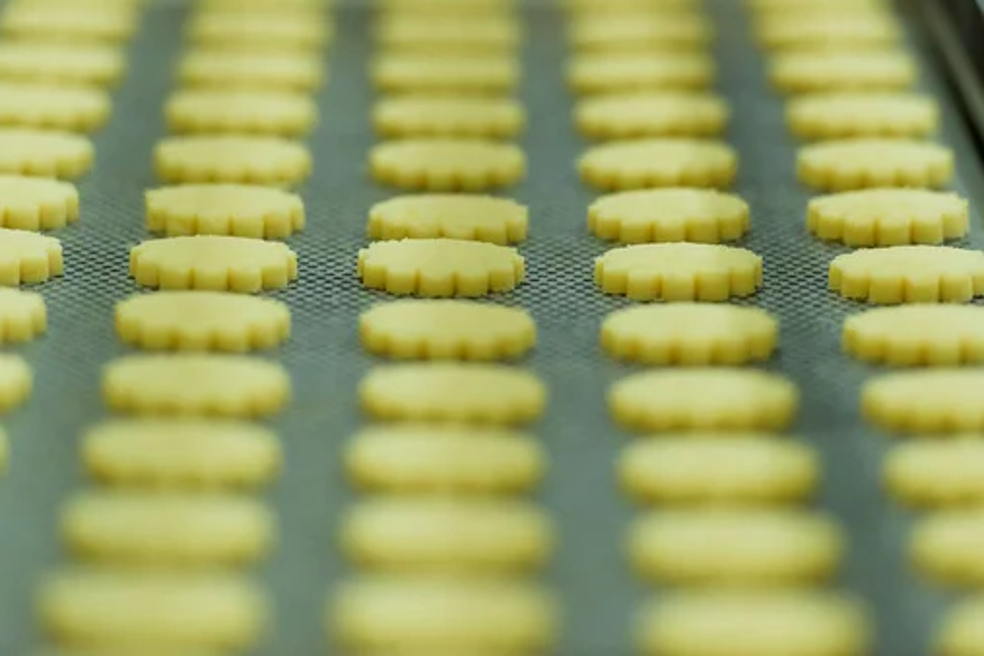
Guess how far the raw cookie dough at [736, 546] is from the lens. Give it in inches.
Around 32.4 in

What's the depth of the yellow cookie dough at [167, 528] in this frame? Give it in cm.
Around 82.6 cm

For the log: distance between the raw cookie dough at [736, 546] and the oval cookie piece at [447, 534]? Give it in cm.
Around 7.5 cm

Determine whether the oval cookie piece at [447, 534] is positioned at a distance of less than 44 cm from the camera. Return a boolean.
False

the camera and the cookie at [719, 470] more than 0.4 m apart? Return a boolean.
True

